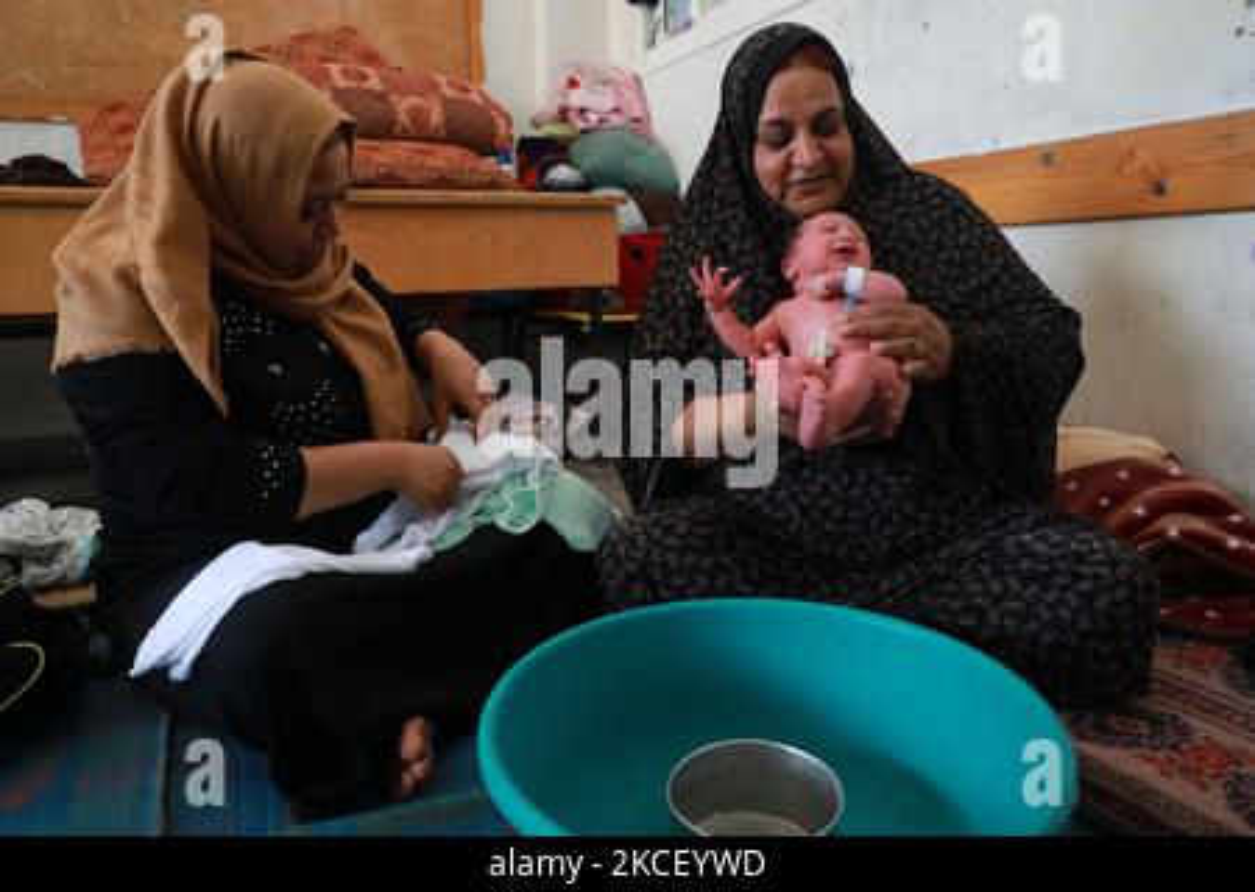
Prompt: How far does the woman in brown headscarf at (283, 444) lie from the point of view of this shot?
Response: 4.4 feet, roughly.

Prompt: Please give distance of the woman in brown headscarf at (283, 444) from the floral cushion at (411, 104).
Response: Looks like 4.3 feet.

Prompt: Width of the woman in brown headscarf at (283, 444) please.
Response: About 1.5 feet across.

